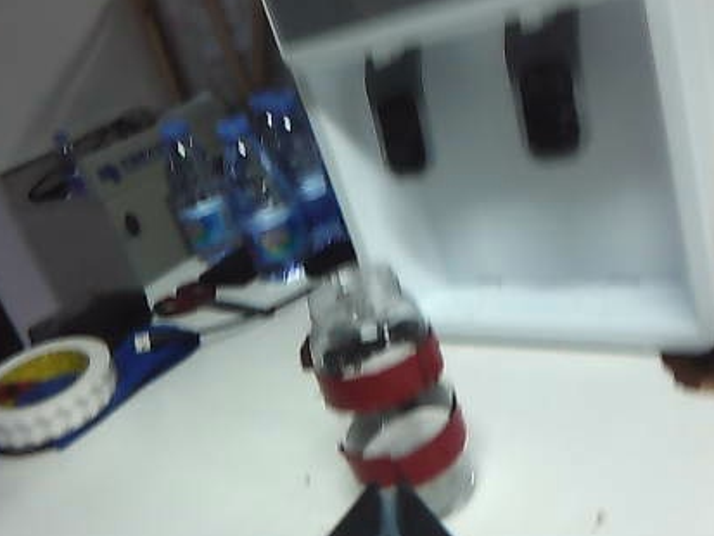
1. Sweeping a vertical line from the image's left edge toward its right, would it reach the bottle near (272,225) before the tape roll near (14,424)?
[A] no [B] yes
[A] no
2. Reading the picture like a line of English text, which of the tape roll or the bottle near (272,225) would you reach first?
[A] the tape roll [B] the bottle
[A] the tape roll
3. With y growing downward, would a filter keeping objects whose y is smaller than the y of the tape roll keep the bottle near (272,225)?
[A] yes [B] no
[A] yes
